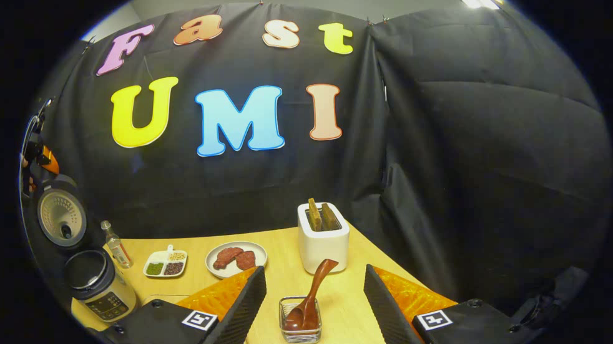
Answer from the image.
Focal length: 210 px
viewer distance to the point at (200, 235) - 73.5 cm
camera-to-point at (231, 141) distance - 74.6 cm
camera-to-point at (181, 65) distance - 59.5 cm
distance camera to the point at (181, 174) - 68.4 cm
the point at (161, 150) depth estimate - 63.7 cm
range the point at (161, 150) to the point at (200, 235) - 43.6 cm
range the point at (272, 248) to the point at (166, 217) - 48.7 cm
